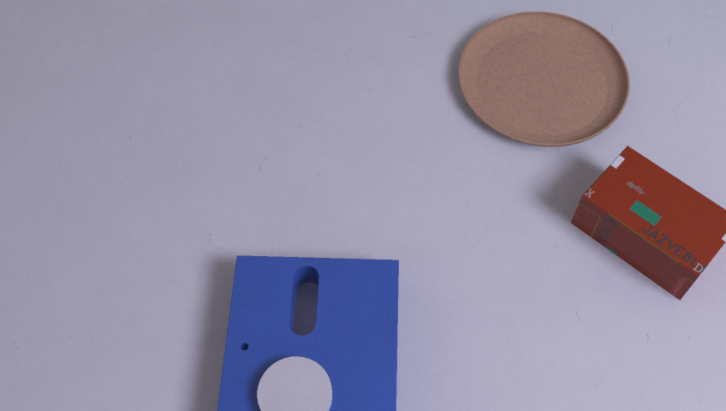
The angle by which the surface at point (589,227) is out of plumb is 0°.
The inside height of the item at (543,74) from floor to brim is 1.0 centimetres.
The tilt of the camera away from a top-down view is 30°.
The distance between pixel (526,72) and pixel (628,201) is 17.0 centimetres.
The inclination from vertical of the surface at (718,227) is 90°.
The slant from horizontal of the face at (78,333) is 0°.
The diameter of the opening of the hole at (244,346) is 0.5 centimetres.
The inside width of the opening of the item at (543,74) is 14.3 centimetres.
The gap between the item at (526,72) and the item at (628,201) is 3.3 centimetres.
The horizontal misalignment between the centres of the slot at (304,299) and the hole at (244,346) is 5.4 centimetres.
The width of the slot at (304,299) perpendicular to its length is 1.9 centimetres.
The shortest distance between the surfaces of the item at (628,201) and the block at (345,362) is 14.4 centimetres.
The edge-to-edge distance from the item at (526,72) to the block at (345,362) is 15.2 centimetres.
